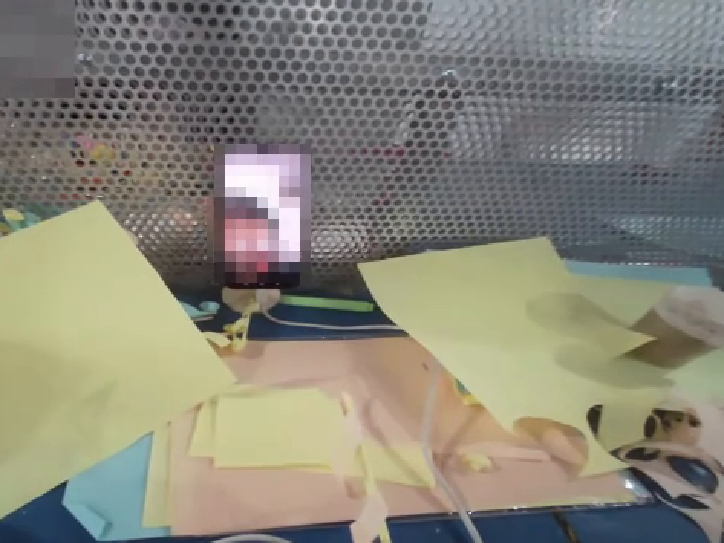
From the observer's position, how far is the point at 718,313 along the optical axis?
44.7cm

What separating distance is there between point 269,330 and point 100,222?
7.88 inches

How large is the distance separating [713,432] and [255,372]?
0.330m

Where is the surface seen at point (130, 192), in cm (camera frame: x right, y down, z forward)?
(-24.7, -11.3, 50.1)

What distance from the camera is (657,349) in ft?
1.531

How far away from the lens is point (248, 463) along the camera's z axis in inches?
11.38

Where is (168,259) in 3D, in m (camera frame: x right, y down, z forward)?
(-0.207, -0.019, 0.496)

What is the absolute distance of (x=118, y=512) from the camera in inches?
9.24

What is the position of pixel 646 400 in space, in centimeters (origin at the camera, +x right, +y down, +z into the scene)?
(20.7, 13.1, 39.3)

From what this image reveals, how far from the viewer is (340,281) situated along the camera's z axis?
1.765 feet

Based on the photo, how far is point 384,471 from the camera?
1.002ft

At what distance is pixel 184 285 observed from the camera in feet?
1.641

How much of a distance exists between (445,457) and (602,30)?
49.3cm

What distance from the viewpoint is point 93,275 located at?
29.9 centimetres

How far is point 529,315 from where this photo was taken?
1.623 feet
